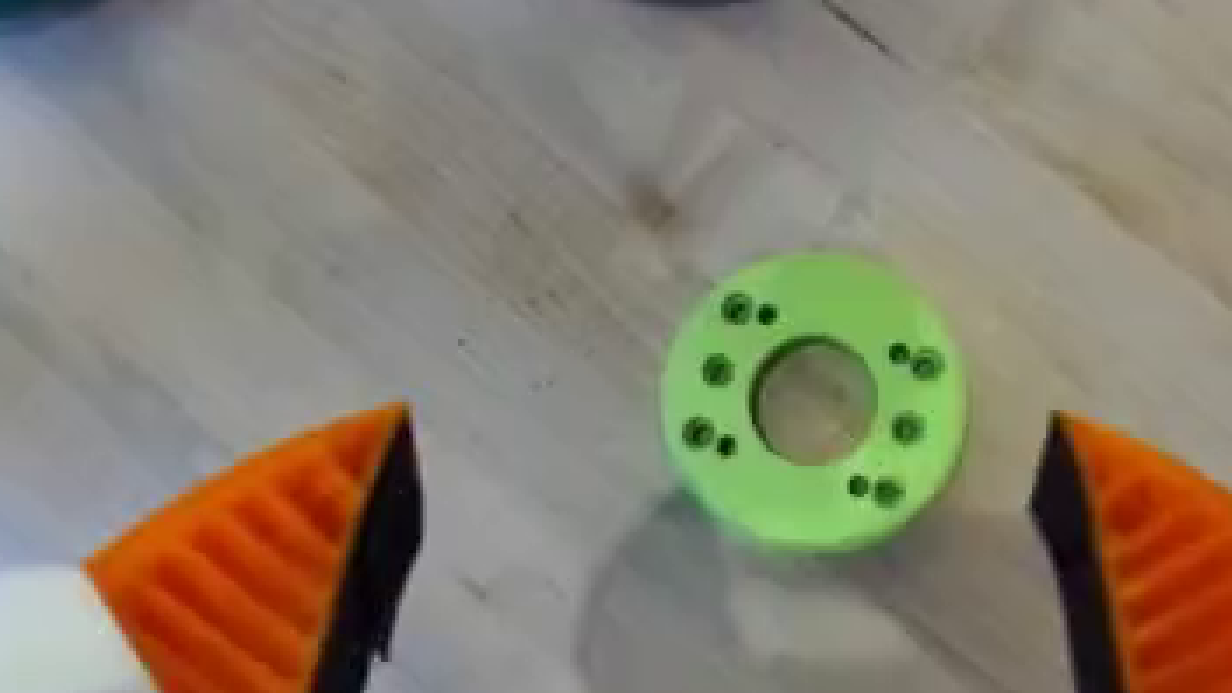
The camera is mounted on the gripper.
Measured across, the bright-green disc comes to 8.7 centimeters.
